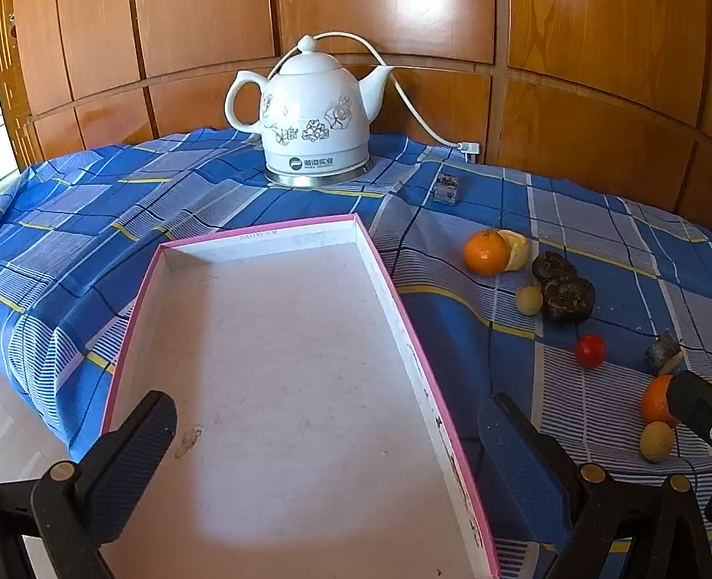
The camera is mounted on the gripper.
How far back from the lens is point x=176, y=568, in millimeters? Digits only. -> 125
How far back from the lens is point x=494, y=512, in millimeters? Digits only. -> 149
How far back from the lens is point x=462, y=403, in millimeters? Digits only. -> 197
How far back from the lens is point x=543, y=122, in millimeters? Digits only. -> 482
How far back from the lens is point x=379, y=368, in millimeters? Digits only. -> 230
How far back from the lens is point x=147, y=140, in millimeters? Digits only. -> 761
